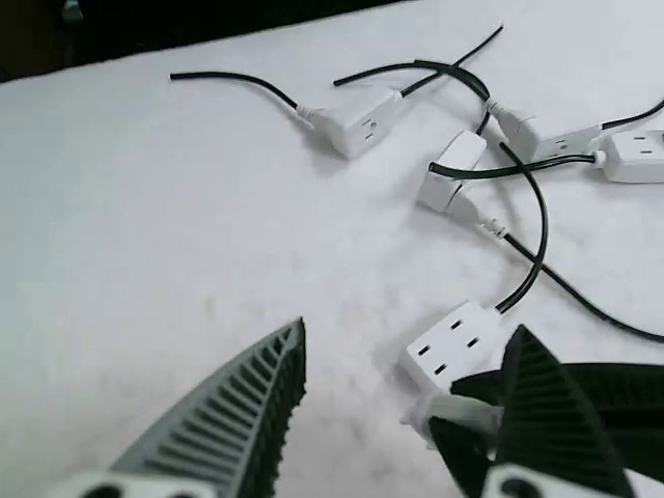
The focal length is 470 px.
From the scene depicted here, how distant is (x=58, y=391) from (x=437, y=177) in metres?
0.224

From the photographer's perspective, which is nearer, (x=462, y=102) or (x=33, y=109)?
(x=462, y=102)

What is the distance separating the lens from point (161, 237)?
0.275 metres

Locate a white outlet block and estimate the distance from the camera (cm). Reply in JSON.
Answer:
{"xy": [455, 348], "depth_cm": 22.8}

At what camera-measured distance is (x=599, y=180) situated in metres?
0.266

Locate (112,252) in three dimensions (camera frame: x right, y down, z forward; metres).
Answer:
(-0.120, 0.005, 0.272)

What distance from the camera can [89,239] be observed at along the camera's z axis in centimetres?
27.8

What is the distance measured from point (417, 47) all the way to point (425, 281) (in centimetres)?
17.4

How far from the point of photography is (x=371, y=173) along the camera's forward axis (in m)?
0.284

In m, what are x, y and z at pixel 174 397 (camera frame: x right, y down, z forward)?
(-0.071, 0.075, 0.230)

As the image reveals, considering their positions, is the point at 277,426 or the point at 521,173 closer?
the point at 277,426

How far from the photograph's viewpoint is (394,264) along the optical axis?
25.4 centimetres

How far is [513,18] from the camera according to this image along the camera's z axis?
0.328 m

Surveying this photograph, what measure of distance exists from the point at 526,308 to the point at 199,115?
0.762ft

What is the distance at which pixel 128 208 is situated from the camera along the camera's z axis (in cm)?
28.6

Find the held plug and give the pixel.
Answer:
[457, 416]

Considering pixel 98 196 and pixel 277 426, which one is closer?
pixel 277 426

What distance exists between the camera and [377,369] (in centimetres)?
22.8

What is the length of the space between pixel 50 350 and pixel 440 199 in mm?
222
